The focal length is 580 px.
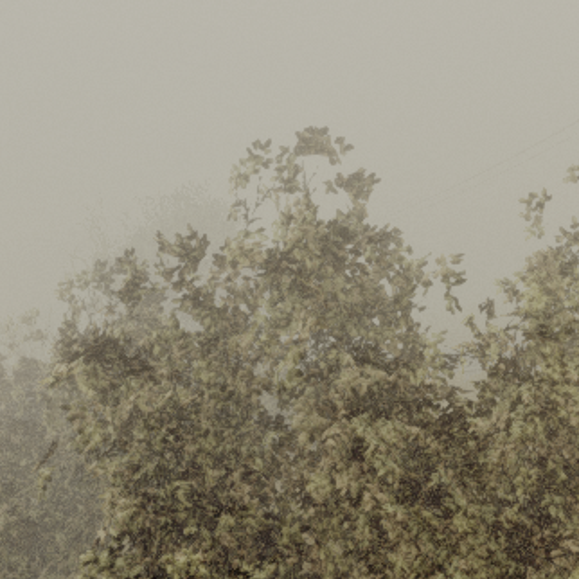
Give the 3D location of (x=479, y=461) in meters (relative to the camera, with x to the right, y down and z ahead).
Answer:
(2.16, 1.94, 6.71)

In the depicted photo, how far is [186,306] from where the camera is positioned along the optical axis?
28.1ft

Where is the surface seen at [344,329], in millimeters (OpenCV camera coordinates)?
(804, 574, 8470)

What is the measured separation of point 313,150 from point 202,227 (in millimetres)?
24086

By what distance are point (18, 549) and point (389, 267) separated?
10.2m

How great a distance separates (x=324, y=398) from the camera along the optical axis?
7.77 m

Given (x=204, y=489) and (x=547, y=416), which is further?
(x=204, y=489)

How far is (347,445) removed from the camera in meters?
7.98

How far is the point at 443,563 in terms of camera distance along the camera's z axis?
669 cm

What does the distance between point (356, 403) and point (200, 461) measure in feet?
7.22

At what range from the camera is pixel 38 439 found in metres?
14.8

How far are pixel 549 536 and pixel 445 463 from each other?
1.66 meters

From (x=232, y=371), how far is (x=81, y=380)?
7.02 ft

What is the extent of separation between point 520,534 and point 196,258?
5.43m

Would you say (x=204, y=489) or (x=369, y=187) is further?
(x=369, y=187)

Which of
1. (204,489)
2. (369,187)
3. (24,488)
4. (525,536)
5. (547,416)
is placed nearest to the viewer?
(525,536)

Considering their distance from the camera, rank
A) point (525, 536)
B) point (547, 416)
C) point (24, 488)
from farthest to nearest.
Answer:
point (24, 488) > point (547, 416) > point (525, 536)

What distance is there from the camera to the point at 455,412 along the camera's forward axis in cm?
709

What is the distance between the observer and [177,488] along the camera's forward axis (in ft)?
25.7

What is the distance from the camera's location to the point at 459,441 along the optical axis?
7.15m

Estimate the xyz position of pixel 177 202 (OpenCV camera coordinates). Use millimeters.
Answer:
(-6584, -5167, 33483)

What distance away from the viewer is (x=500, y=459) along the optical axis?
676cm

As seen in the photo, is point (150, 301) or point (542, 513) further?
point (150, 301)
